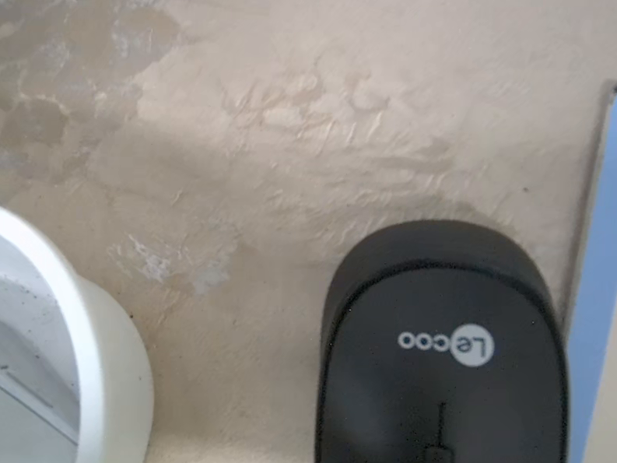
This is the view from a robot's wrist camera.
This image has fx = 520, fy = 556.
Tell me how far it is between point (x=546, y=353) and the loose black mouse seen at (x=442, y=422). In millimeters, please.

28

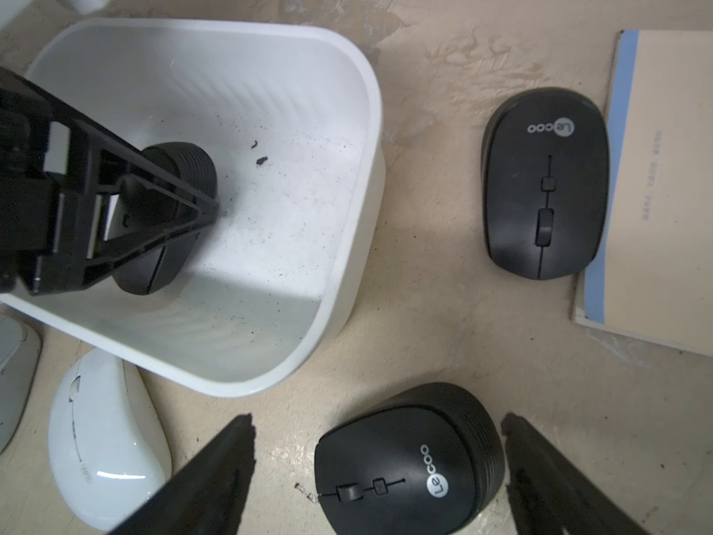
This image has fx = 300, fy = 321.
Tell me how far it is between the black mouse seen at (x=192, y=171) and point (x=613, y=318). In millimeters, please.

251

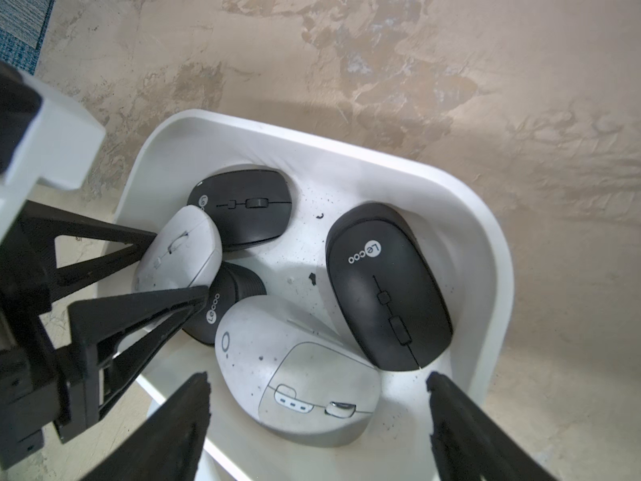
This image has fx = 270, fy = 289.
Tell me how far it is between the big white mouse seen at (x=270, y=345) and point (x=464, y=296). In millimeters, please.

118

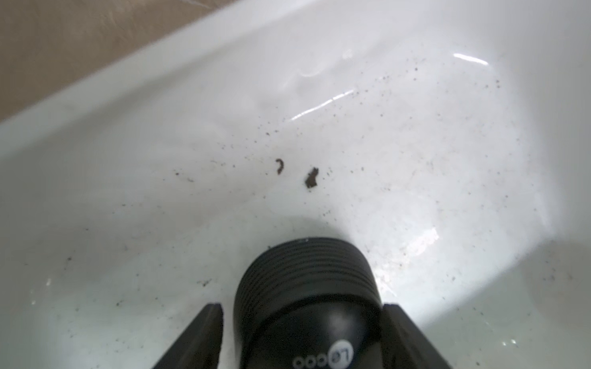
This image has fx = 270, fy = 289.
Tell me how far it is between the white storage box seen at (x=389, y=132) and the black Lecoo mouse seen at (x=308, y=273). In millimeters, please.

61

